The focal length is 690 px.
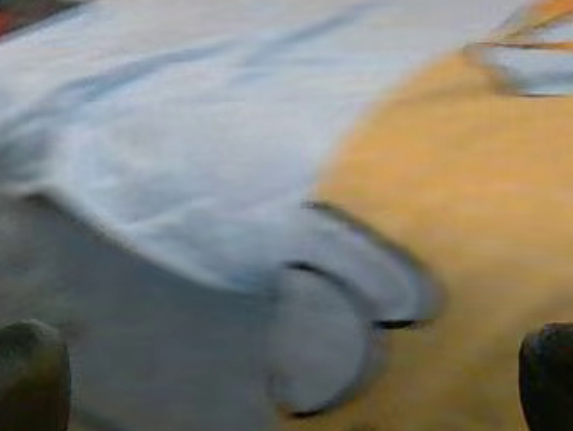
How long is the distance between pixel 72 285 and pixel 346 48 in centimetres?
32.4

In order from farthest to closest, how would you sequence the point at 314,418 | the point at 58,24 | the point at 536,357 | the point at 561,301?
the point at 58,24 > the point at 314,418 > the point at 561,301 > the point at 536,357

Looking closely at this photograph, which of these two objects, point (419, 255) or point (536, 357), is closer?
point (536, 357)

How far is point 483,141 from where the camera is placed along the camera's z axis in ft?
1.52

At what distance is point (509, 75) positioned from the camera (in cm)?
55.2

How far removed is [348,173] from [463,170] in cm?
7.3

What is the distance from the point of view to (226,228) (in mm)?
471

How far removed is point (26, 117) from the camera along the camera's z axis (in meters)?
0.58

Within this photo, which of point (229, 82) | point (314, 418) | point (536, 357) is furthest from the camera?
point (229, 82)

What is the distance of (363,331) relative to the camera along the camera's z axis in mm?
419

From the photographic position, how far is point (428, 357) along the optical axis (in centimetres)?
40.2

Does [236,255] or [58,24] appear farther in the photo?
[58,24]

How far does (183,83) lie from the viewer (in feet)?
1.92

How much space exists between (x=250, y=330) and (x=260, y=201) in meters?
0.09

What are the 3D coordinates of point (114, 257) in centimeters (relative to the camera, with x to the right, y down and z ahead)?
(-13.4, 3.3, 52.8)

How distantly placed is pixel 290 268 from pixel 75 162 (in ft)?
0.67

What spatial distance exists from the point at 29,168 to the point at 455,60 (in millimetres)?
364

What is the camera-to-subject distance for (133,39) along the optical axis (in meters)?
0.67

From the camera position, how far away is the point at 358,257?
1.390 ft

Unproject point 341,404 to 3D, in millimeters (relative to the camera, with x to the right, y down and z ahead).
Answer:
(36, 122, 435)

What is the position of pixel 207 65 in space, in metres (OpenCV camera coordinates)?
(-0.069, -0.131, 0.617)

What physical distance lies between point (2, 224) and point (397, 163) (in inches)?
14.04

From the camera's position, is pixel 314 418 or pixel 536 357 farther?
pixel 314 418
